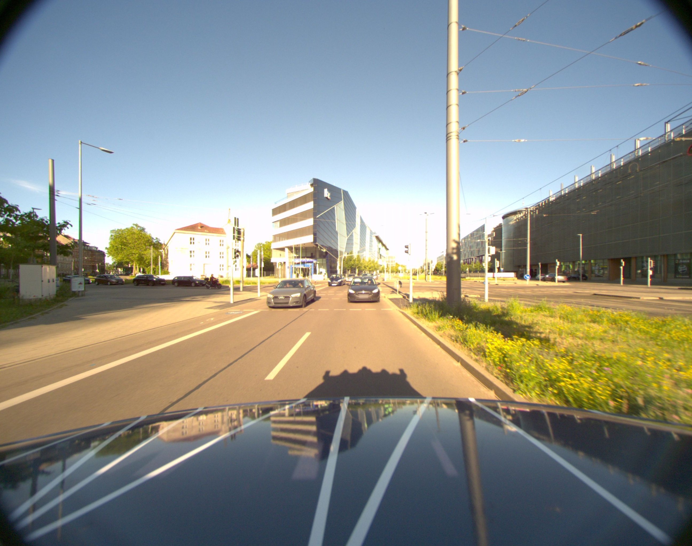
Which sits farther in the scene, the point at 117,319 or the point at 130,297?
the point at 130,297

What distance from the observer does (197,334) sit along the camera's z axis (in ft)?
23.4

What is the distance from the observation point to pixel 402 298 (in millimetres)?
15342

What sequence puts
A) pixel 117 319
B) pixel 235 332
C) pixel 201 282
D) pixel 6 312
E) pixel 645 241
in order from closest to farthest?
pixel 235 332 < pixel 117 319 < pixel 6 312 < pixel 201 282 < pixel 645 241

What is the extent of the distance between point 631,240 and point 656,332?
191 feet

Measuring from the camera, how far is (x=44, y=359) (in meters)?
5.17

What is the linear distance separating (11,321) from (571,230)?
84616mm

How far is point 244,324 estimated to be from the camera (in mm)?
8487

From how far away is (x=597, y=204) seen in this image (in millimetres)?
51297

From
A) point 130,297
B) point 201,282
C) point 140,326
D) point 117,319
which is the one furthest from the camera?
point 201,282

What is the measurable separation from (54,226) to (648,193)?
76.8 meters

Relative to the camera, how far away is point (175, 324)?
869 cm

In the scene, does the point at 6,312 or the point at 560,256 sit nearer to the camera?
the point at 6,312

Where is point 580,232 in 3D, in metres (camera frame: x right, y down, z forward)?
(55.04, -10.32, 57.46)

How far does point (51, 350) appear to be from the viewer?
5635 mm

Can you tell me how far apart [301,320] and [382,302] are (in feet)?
21.0

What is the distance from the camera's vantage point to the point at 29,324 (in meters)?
7.66

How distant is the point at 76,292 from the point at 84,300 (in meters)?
2.21

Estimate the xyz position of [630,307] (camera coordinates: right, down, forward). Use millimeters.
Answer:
(13885, 1555, 11935)

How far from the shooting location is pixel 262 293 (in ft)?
71.3

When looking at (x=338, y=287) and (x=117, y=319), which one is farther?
(x=338, y=287)

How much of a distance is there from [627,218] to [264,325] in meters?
66.1

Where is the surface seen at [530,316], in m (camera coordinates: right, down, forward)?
(6.88, 1.51, 9.12)
